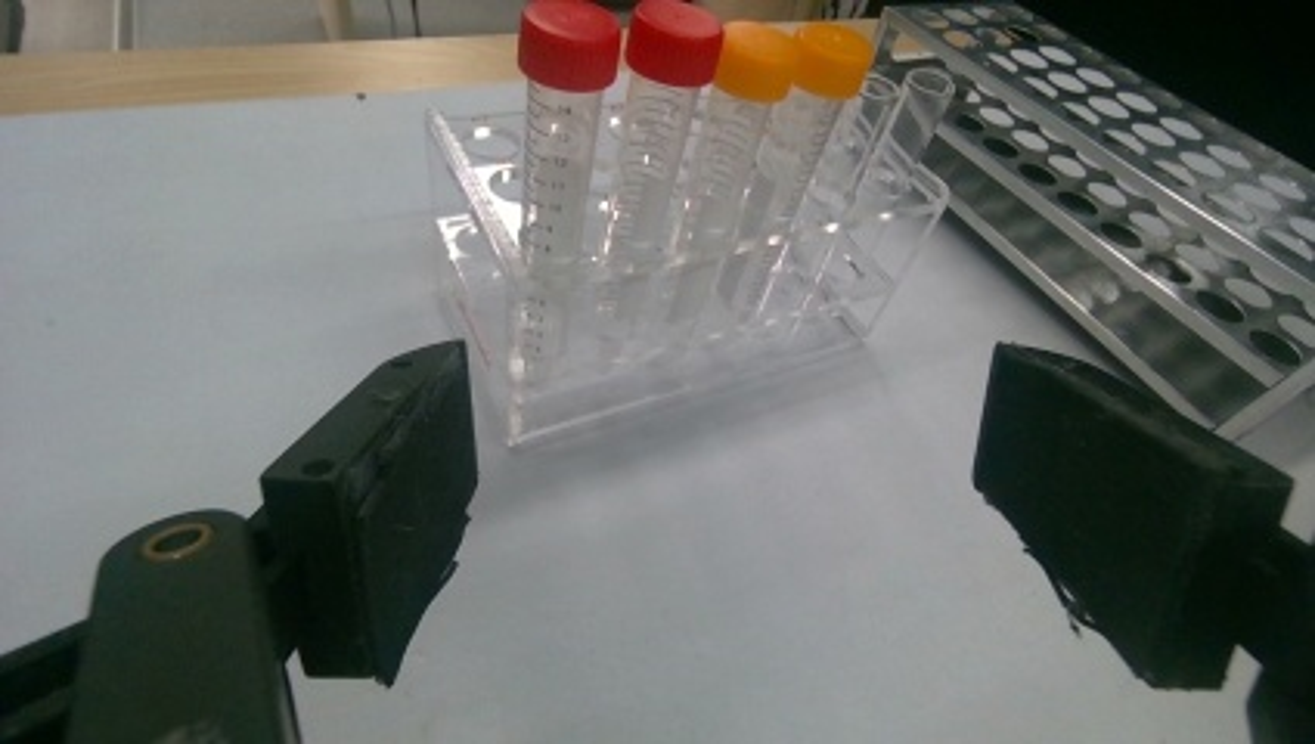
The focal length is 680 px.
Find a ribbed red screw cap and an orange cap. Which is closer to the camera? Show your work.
Ribbed red screw cap: pixel (569, 48), depth ≈ 13.2 cm
Orange cap: pixel (838, 54), depth ≈ 16.5 cm
Compare the depths: 13.2 < 16.5
Closer to the camera: ribbed red screw cap
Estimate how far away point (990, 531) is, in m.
0.228
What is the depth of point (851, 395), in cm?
25.9
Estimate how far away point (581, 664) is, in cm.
17.6
